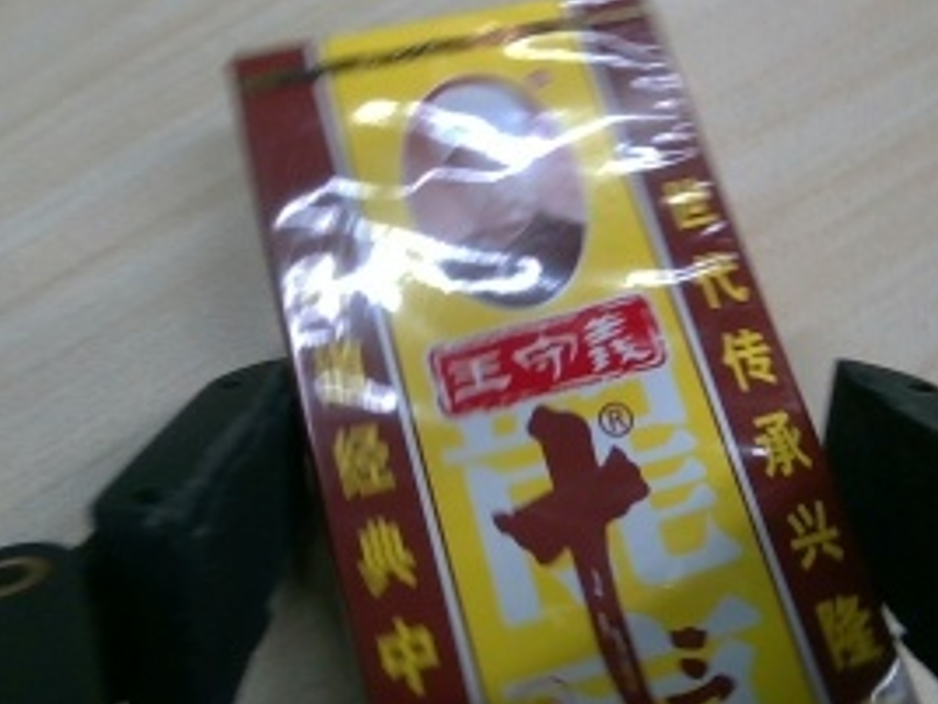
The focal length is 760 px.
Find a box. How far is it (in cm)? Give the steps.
Position in the image: (614, 607)
Edge pixels: (320, 480), (787, 369)
Apparent span = √((787 - 320)² + (480 - 369)²) = 480 px
Real span ≈ 5.6 cm
Distance = focal length · real span / apparent span = 760 · 5.6 / 480 = 8.9 cm
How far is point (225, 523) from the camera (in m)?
0.067
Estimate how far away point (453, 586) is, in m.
0.084
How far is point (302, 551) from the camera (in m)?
0.100
